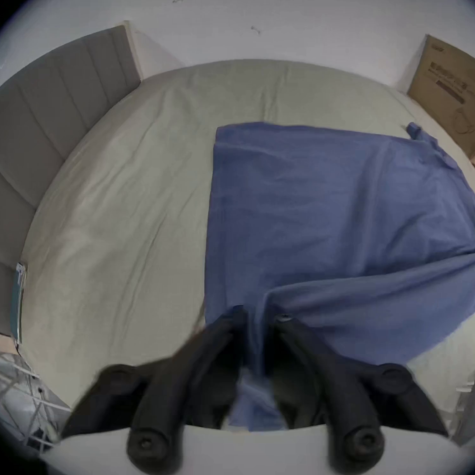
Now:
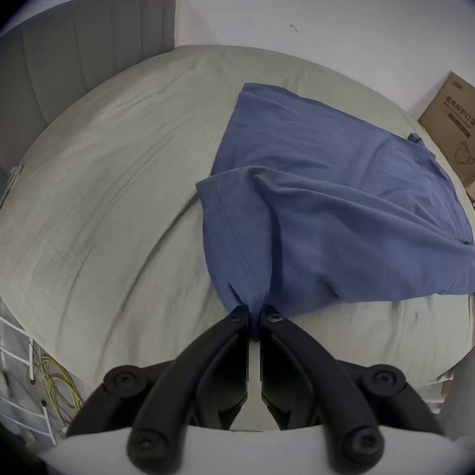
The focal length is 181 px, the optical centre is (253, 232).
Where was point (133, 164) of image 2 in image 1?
[129, 277]
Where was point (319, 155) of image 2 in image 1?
[317, 218]
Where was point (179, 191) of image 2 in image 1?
[182, 309]
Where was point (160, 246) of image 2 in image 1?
hidden
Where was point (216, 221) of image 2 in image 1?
hidden
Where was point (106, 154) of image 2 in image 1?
[100, 263]
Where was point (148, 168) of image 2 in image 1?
[145, 283]
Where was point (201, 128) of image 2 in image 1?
[183, 215]
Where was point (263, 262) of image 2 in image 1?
hidden
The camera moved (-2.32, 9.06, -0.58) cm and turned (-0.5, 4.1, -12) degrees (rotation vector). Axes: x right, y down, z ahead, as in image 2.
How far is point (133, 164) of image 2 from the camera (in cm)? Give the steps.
In image 1: (129, 277)
Lens distortion: too large to triangulate
Depth ~ 15.8 cm
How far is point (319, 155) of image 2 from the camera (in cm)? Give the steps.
In image 1: (317, 218)
Lens distortion: too large to triangulate
Depth ~ 20.0 cm
